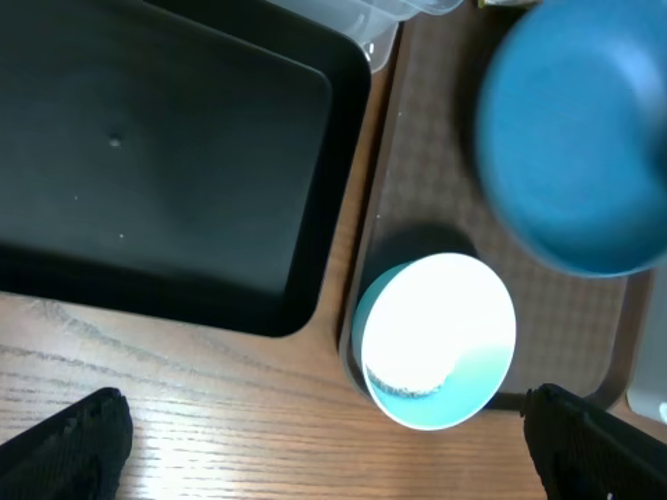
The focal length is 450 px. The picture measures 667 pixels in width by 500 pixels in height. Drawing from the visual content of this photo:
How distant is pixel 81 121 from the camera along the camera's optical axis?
0.255 meters

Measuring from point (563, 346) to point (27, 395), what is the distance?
40.7 cm

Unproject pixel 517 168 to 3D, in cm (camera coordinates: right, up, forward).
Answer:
(13.7, 6.1, 33.9)

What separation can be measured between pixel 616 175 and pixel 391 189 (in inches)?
7.27

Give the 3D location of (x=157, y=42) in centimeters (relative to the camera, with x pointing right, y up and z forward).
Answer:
(-10.5, 12.4, 26.7)

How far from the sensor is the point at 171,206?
27.6 centimetres

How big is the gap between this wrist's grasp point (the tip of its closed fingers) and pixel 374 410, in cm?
25.8

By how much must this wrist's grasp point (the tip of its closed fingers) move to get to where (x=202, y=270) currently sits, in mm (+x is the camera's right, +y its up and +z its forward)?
(-81, 21, 190)

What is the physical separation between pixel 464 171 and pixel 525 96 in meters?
0.069

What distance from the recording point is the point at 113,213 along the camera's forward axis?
10.43 inches

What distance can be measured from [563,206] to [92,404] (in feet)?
1.162

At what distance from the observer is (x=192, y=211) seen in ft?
0.921

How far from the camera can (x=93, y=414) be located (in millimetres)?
81

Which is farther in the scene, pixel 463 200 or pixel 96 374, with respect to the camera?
pixel 463 200

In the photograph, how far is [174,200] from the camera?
0.276m

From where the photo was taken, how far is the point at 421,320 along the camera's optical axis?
33.1 centimetres

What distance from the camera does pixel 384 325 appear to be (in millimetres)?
320

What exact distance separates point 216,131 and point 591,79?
11.34 inches

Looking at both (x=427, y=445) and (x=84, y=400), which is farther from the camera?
(x=427, y=445)

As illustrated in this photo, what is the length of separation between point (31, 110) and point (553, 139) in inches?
13.87

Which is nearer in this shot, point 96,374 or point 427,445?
point 96,374

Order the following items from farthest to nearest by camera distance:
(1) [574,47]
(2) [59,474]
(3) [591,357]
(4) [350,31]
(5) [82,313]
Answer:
(3) [591,357]
(1) [574,47]
(4) [350,31]
(5) [82,313]
(2) [59,474]

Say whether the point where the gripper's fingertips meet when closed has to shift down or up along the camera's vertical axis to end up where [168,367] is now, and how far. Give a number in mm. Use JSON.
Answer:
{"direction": "down", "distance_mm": 40}

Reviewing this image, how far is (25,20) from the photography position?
24.2 centimetres

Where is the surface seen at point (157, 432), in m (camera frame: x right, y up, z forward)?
(-0.112, -0.116, 0.282)

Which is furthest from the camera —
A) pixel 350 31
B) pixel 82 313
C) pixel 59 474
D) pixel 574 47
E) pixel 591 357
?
pixel 591 357

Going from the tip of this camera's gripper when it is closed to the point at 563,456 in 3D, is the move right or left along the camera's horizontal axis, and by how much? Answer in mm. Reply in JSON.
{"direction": "right", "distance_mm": 45}
